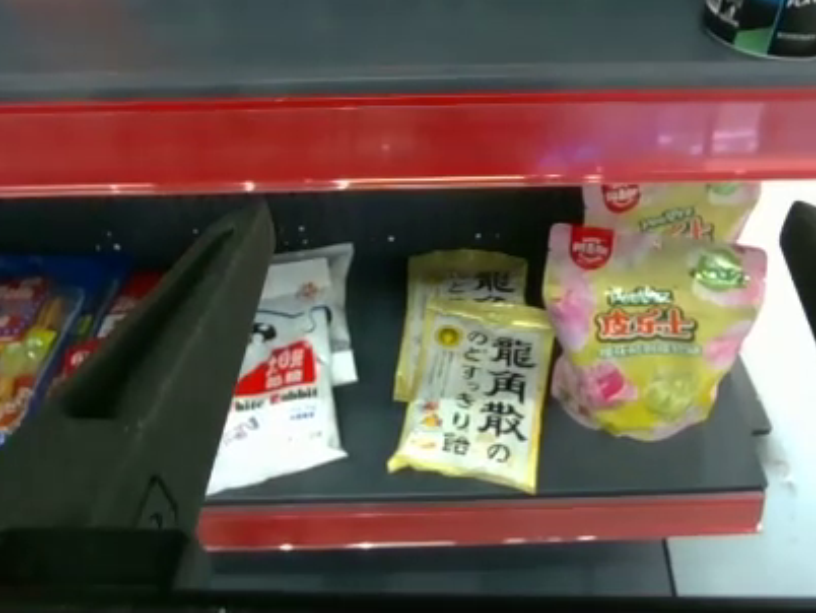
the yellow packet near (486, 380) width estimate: 11.6 centimetres
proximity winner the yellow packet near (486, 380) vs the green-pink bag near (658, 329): The green-pink bag
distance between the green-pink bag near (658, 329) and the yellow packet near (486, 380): 17.0 centimetres
